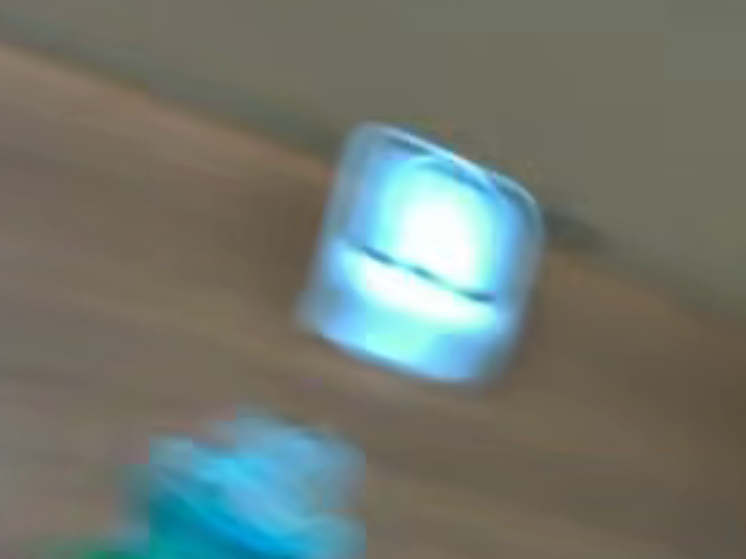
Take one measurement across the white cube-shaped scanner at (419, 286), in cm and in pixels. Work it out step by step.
True size ≈ 14.0 cm
Edge pixels: (398, 366), (454, 156)
Apparent size = √((454 − 398)² + (366 − 156)²) = 217 px
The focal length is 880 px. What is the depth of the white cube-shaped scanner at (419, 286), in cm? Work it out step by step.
Depth = focal length × true size ÷ apparent size = 880 × 14.0 ÷ 217 = 56.8 cm
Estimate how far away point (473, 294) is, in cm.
55.2
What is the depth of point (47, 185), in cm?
52.8
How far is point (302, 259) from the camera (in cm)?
58.8
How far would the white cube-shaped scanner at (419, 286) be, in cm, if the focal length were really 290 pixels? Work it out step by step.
Depth = focal length × true size ÷ apparent size = 290 × 14.0 ÷ 217 = 18.7 cm
